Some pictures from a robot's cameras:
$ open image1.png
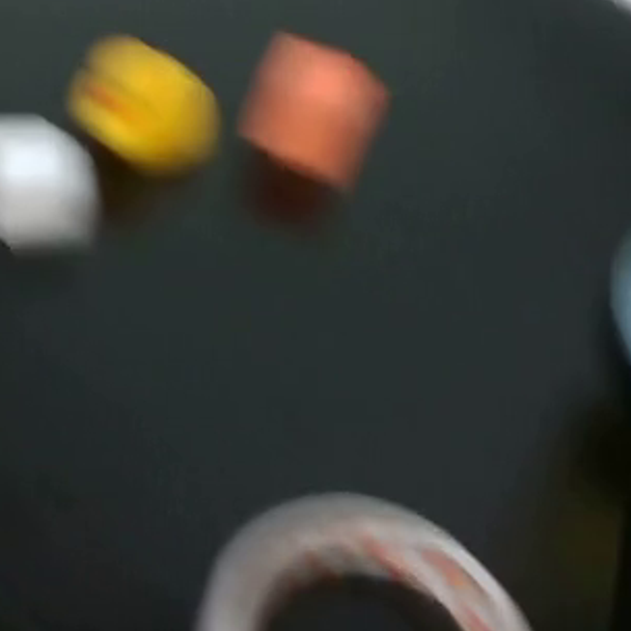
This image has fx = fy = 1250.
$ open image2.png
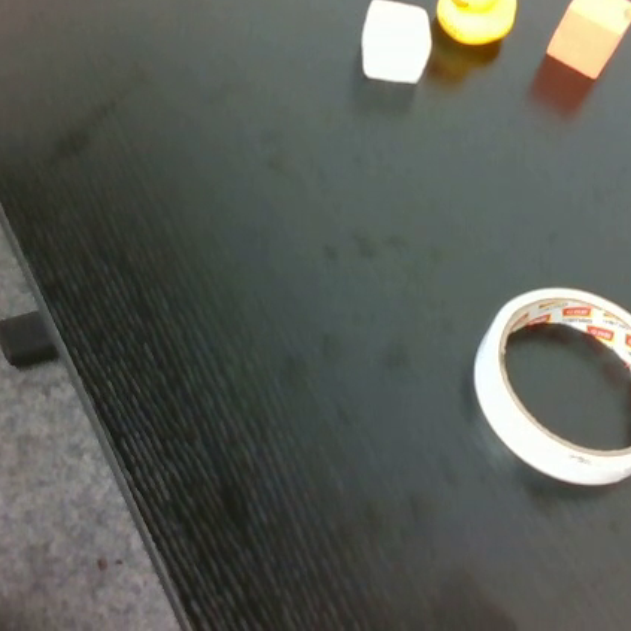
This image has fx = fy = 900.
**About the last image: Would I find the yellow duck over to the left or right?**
right

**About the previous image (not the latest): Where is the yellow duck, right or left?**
left

